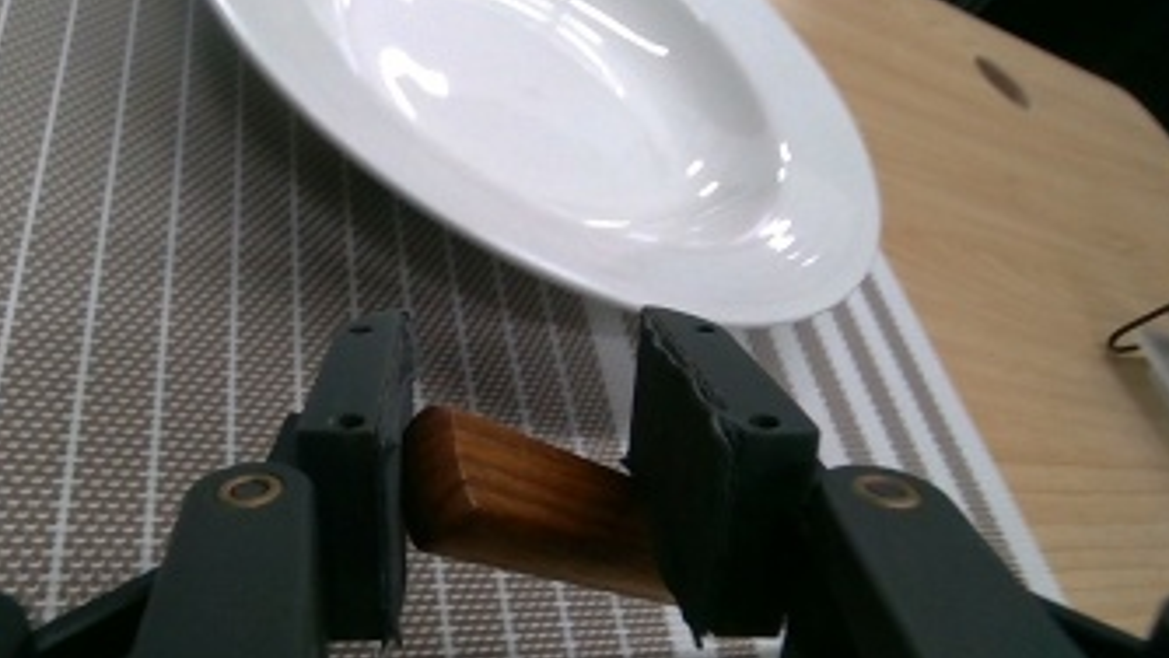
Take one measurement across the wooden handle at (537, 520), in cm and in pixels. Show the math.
Actual span ≈ 1.6 cm
Endpoints: (527, 570), (553, 450)
Span in pixels = sqrt((553 - 527)^2 + (570 - 450)^2) = 123 px
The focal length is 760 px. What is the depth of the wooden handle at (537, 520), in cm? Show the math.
Distance from the camera = focal length * actual span / span in pixels = 760 * 1.6 / 123 = 9.9 cm
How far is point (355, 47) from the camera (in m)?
0.20
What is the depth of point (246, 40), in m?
0.14
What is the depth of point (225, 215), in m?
0.16
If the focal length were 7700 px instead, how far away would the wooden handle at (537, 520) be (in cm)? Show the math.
Distance from the camera = focal length * actual span / span in pixels = 7700 * 1.6 / 123 = 100.2 cm
